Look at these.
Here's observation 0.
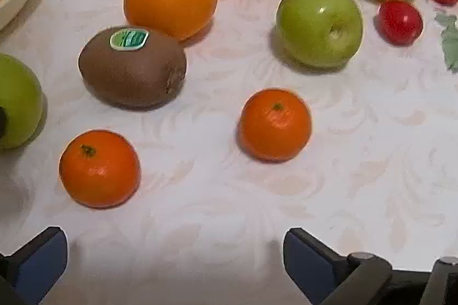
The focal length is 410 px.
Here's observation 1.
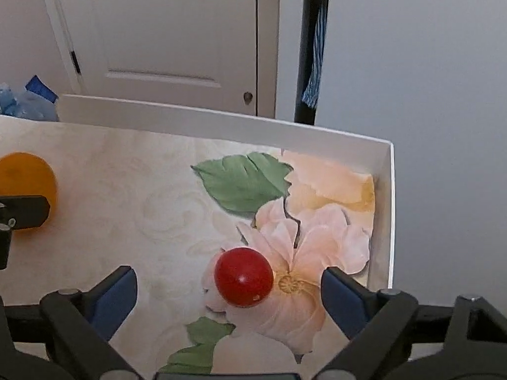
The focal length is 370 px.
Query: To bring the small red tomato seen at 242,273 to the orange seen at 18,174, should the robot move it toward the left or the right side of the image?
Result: Left.
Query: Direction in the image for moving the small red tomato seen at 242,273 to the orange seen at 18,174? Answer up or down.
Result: Up.
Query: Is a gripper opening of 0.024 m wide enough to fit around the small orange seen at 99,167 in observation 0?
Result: No.
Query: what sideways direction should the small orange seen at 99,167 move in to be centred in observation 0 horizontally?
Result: Right.
